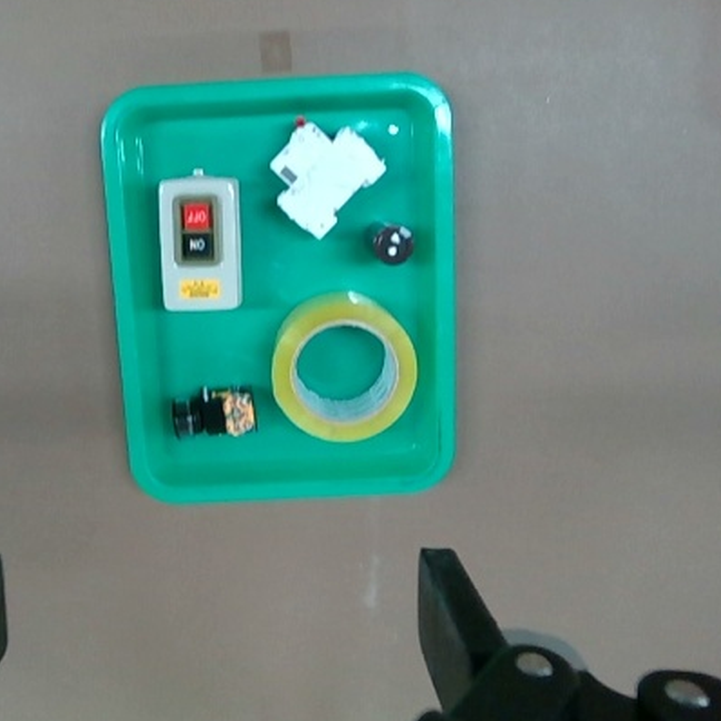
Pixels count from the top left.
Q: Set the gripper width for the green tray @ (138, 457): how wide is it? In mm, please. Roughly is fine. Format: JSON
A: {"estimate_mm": 266}
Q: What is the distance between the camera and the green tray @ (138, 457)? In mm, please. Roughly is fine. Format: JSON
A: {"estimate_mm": 571}
